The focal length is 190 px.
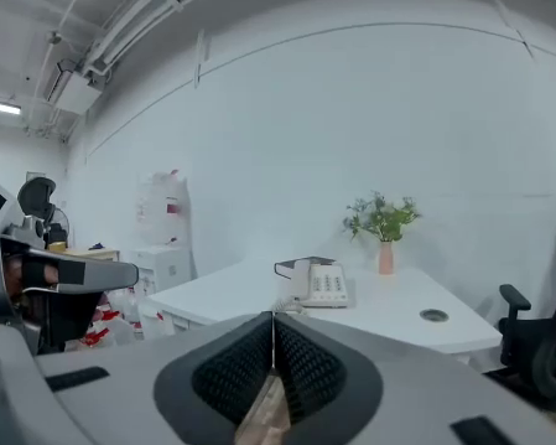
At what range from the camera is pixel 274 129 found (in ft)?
3.31

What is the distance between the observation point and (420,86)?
71.6 cm

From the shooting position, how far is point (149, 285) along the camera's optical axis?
0.99 metres

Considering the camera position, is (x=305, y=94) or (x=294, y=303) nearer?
(x=294, y=303)

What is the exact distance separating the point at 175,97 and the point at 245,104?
0.84 metres

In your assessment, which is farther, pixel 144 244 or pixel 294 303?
pixel 144 244

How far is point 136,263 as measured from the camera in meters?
1.02

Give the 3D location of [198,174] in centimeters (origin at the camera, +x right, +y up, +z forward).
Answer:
(-54.6, 33.6, 120.6)

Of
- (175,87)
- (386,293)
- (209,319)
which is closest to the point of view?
(209,319)

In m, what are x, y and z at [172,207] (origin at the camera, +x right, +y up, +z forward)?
(-0.697, 0.100, 1.133)

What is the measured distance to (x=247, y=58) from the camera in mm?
1086

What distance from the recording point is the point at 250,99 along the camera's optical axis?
1066 millimetres

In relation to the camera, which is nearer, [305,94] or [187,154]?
[305,94]

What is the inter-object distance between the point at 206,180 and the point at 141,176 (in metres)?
0.43

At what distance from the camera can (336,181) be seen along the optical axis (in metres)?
0.89

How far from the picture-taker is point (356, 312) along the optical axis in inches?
16.30

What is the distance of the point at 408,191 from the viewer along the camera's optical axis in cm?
76.7

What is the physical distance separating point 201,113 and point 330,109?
0.93m

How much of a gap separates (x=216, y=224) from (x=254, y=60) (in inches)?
46.62

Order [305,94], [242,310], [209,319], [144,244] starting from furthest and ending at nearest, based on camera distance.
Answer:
[144,244] → [305,94] → [242,310] → [209,319]

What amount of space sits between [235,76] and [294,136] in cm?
70.9

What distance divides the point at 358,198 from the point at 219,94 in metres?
1.18

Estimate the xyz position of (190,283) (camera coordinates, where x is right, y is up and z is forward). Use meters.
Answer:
(-0.340, -0.237, 0.662)
